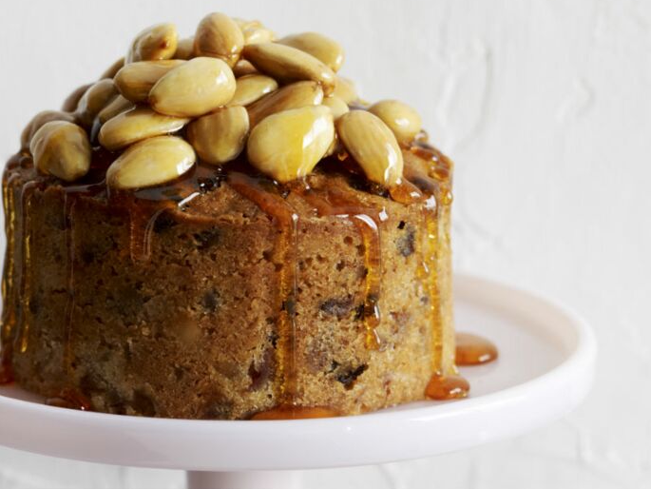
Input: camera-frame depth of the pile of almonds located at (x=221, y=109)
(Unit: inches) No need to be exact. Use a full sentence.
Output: The pile of almonds located at (x=221, y=109) sits 18 in from the camera.
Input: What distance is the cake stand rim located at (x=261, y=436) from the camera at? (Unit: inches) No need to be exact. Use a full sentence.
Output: In camera coordinates, the cake stand rim located at (x=261, y=436) has a depth of 16 in.
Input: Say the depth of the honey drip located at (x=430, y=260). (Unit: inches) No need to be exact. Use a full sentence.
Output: The camera is separated from the honey drip located at (x=430, y=260) by 19 in.
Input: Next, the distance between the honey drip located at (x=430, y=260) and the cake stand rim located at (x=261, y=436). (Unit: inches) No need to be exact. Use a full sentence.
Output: The distance of the honey drip located at (x=430, y=260) from the cake stand rim located at (x=261, y=436) is about 3 in.
